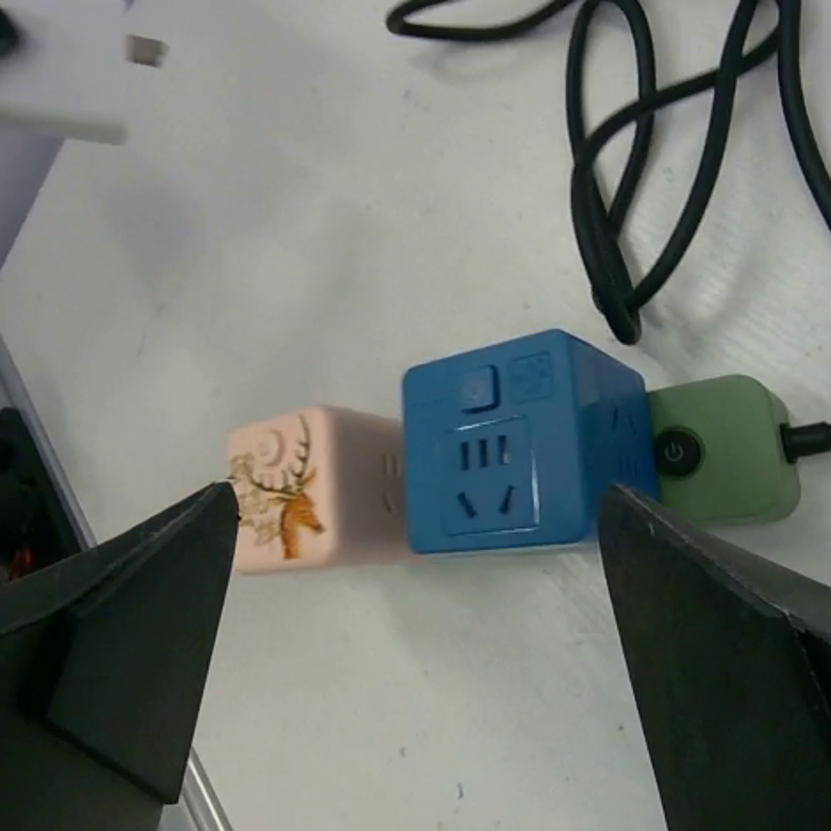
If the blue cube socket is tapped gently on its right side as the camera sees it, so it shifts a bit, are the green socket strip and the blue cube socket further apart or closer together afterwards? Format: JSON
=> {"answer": "further apart"}
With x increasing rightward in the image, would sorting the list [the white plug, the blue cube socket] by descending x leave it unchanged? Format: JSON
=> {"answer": "no"}
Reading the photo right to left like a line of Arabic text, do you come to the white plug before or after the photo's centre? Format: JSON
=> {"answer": "after"}
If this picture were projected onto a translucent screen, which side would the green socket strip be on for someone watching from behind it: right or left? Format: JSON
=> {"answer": "left"}
